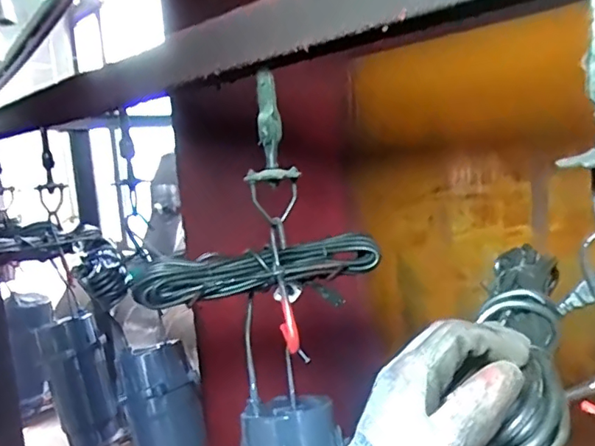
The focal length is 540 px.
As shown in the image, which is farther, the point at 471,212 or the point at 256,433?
the point at 471,212

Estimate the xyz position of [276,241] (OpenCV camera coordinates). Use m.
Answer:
(-0.029, 0.026, 0.738)

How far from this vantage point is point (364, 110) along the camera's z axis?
1551 millimetres

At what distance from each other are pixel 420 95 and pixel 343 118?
26.0 cm

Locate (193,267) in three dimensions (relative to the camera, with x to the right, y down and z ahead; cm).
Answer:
(-14.3, 6.1, 73.8)

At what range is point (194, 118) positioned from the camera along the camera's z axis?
130.4cm

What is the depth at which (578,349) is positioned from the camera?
1.158 m

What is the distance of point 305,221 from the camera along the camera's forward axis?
5.637 ft

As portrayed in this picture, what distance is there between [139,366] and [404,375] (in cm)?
79.9

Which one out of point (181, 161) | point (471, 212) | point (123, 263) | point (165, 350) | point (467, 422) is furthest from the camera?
point (181, 161)

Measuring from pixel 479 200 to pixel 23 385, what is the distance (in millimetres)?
1323

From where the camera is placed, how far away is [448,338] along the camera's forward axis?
1.122 feet

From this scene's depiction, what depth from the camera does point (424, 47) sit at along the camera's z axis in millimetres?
1405

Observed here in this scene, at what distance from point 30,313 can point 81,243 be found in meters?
0.376

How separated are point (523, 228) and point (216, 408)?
86.9cm

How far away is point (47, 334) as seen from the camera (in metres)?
1.332

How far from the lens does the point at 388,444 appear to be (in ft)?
1.045

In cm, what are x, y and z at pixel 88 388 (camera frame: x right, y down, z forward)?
(-51.1, 40.5, 131.9)

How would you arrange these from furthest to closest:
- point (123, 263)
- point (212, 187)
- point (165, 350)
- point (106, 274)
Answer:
point (212, 187) → point (165, 350) → point (123, 263) → point (106, 274)

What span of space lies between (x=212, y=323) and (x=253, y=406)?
0.595 metres

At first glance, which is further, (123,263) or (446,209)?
(446,209)

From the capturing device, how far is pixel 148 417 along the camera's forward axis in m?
1.015

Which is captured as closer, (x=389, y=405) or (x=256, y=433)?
(x=389, y=405)
